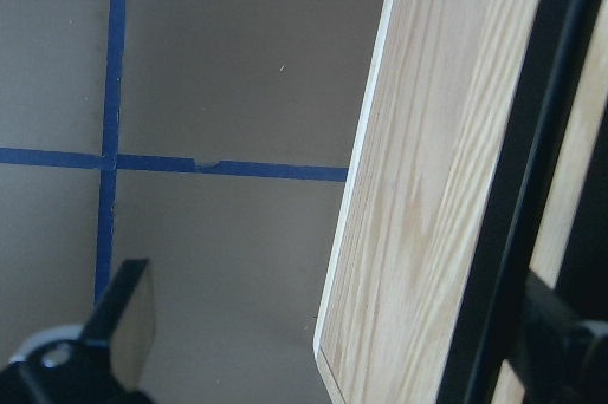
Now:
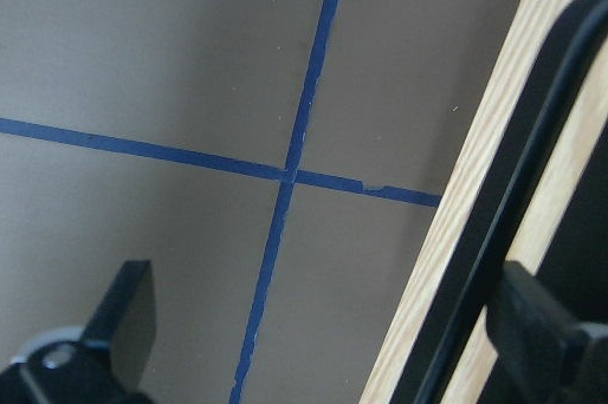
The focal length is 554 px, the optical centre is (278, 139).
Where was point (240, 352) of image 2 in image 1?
hidden
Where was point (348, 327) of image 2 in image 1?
[208, 323]
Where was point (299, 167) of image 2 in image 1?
[119, 151]
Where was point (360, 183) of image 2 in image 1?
[191, 161]
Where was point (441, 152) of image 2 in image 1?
[275, 118]
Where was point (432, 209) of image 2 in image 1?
[282, 181]
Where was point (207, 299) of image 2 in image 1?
[42, 311]
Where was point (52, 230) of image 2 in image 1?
out of view
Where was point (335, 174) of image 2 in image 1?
[161, 154]
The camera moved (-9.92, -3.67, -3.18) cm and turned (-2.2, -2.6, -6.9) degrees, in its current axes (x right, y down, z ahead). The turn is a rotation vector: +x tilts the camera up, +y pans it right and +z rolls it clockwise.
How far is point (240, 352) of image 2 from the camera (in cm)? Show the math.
Same point in image 1: hidden, so can't triangulate
Estimated depth ~ 42.4 cm
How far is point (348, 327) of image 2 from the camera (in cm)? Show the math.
Same point in image 1: (208, 323)
Lens distortion: small
Without the rotation = (208, 323) rotated by (2.2, 2.6, 6.9) degrees = (214, 291)
Parallax in x = 214 - 348 = -134 px
Pixels from centre = 214 - 278 = -64 px
Depth = (focal length * move right - pixels from centre * move ahead) / parallax = (554 * (-9.92) - (-64) * (-3.18)) / (-134) = (-5495.68 - 203.52) / (-134) = -5699.2 / (-134) = 42.5 cm
